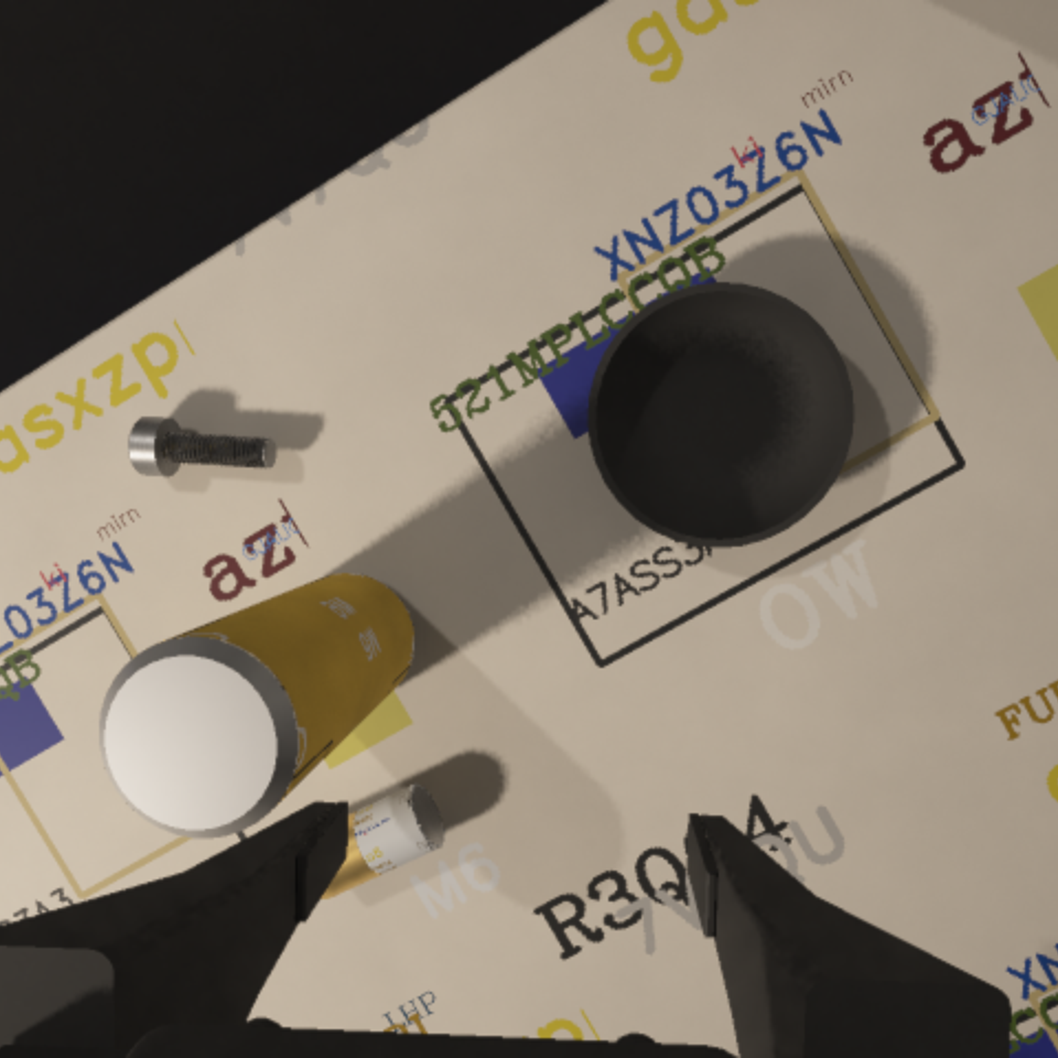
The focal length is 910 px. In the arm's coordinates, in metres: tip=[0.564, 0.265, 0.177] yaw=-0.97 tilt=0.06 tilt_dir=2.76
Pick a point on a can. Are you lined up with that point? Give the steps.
Can: pixel (250, 704)
Going straight down, the gripper lands at: (577, 634)
Error right in the picture: about -0.074 m
Error up in the picture: about 0.006 m (measured parallel to the ground, though from here the point appears below the landing spot)
Picture right, in the arm's axes = (cos(yaw), sin(yaw)) = (cos(-0.97), sin(-0.97)) = (0.565, -0.825)
Picture up, in the arm's axes = (-sin(yaw), cos(yaw)) = (0.825, 0.565)
Move = error right * picture right + error up * picture up = -0.074 * (0.565, -0.825) + 0.006 * (0.825, 0.565) = (-0.037, 0.064) m
Target = tip + move = (0.564, 0.265) + (-0.037, 0.064) = (0.527, 0.329) m
Distance to move = sqrt((-0.037)^2 + 0.064^2) = 0.074 m
Lined up (within 0.02 m)? 0.074 >= 0.02, so no
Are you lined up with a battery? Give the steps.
Battery: pixel (389, 836)
Going straight down, the gripper lands at: (577, 634)
Error right in the picture: about -0.067 m
Error up in the picture: about -0.074 m
Picture right, in the arm's axes = (cos(yaw), sin(yaw)) = (cos(-0.97), sin(-0.97)) = (0.565, -0.825)
Picture up, in the arm's axes = (-sin(yaw), cos(yaw)) = (0.825, 0.565)
Move = error right * picture right + error up * picture up = -0.067 * (0.565, -0.825) + (-0.074) * (0.825, 0.565) = (-0.099, 0.013) m
Target = tip + move = (0.564, 0.265) + (-0.099, 0.013) = (0.465, 0.278) m
Distance to move = sqrt((-0.099)^2 + 0.013^2) = 0.100 m
Lined up (within 0.02 m)? 0.100 >= 0.02, so no
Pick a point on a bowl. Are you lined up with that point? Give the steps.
Bowl: pixel (719, 415)
Going straight down, the gripper lands at: (577, 634)
Error right in the picture: about 0.052 m
Error up in the picture: about 0.086 m
Picture right, in the arm's axes = (cos(yaw), sin(yaw)) = (cos(-0.97), sin(-0.97)) = (0.565, -0.825)
Picture up, in the arm's axes = (-sin(yaw), cos(yaw)) = (0.825, 0.565)
Move = error right * picture right + error up * picture up = 0.052 * (0.565, -0.825) + 0.086 * (0.825, 0.565) = (0.100, 0.006) m
Target = tip + move = (0.564, 0.265) + (0.100, 0.006) = (0.664, 0.271) m
Distance to move = sqrt(0.100^2 + 0.006^2) = 0.100 m
Lined up (within 0.02 m)? 0.100 >= 0.02, so no
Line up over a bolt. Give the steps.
Bolt: pixel (177, 448)
Going straight down, the gripper lands at: (577, 634)
Error right in the picture: about -0.152 m
Error up in the picture: about 0.068 m
Picture right, in the arm's axes = (cos(yaw), sin(yaw)) = (cos(-0.97), sin(-0.97)) = (0.565, -0.825)
Picture up, in the arm's axes = (-sin(yaw), cos(yaw)) = (0.825, 0.565)
Move = error right * picture right + error up * picture up = -0.152 * (0.565, -0.825) + 0.068 * (0.825, 0.565) = (-0.030, 0.164) m
Target = tip + move = (0.564, 0.265) + (-0.030, 0.164) = (0.534, 0.429) m
Distance to move = sqrt((-0.030)^2 + 0.164^2) = 0.167 m
Lined up to begin with (within 0.02 m)? 0.167 >= 0.02, so no
